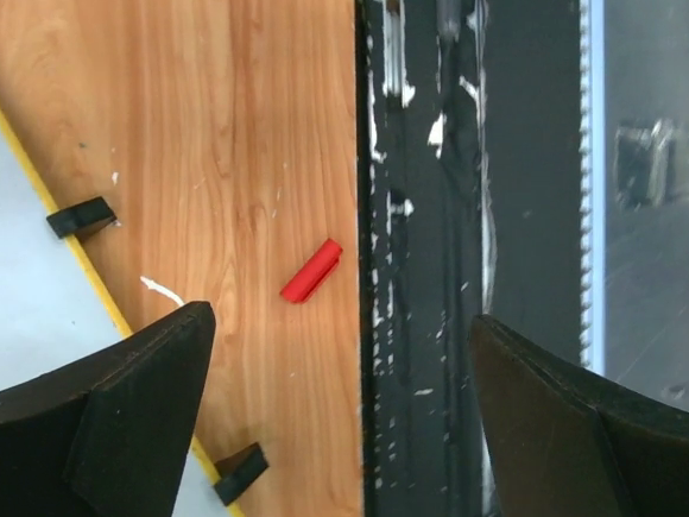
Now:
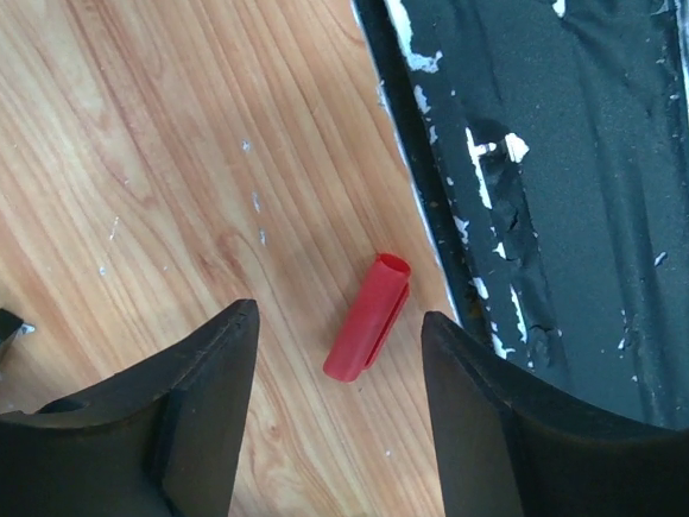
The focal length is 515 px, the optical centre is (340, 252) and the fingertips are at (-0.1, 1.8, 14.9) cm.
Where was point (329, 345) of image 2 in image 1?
[286, 282]
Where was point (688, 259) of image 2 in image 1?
[476, 289]
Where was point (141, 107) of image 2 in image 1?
[244, 131]
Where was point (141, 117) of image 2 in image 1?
[242, 135]
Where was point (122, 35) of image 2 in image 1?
[251, 100]
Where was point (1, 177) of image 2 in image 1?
[155, 138]
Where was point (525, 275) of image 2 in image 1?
[399, 276]
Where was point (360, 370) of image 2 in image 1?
[298, 297]
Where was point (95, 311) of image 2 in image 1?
[162, 226]
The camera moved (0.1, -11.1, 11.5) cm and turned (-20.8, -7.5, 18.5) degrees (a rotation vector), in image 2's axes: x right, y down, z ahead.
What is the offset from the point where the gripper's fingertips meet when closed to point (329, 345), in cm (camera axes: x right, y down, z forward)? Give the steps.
Match in image 1: (286, 282)
Lens distortion: small
With the camera's turn undone = (286, 282) rotated by (20.8, 7.5, -18.5) degrees = (334, 99)
Parallax in y = 99 − 345 = -246 px
Pixels from centre = 99 − 252 = -153 px
Depth = (focal length × move down − pixels from centre × move ahead) ÷ parallax = (515 × (-11.1) − (-153) × 11.5) ÷ (-246) = (-5716.5 − (-1759.5)) ÷ (-246) = -3957 ÷ (-246) = 16.1 cm
Right of the camera = (x − centre x) × depth ÷ focal length = (329 − 340) × 16.1 ÷ 515 = -0.3 cm
Down from the camera = (y − centre y) × depth ÷ focal length = (345 − 252) × 16.1 ÷ 515 = 2.9 cm
From the fingertips = (right, down, depth) − fingertips = (-0.3, 2.9, 16.1) − (-0.1, 1.8, 14.9) = (-0.2, 1.1, 1.2) cm
Between the fingers? maybe
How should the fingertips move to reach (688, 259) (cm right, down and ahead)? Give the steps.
Match in image 1: (476, 289)
Lens distortion: small
With the camera's turn undone = (476, 289) rotated by (20.8, 7.5, -18.5) degrees = (534, 35)
Parallax in y = 35 − 259 = -224 px
Pixels from centre = 35 − 252 = -217 px
Depth = (focal length × move down − pixels from centre × move ahead) ÷ parallax = (515 × (-11.1) − (-217) × 11.5) ÷ (-224) = (-5716.5 − (-2495.5)) ÷ (-224) = -3221 ÷ (-224) = 14.4 cm
Right of the camera ≈ 9.9 cm
Down from the camera ≈ 0.2 cm
From the fingertips = (right, down, depth) − fingertips = (9.9, 0.2, 14.4) − (-0.1, 1.8, 14.9) = (10.0, -1.6, -0.5) cm
Between the fingers? no
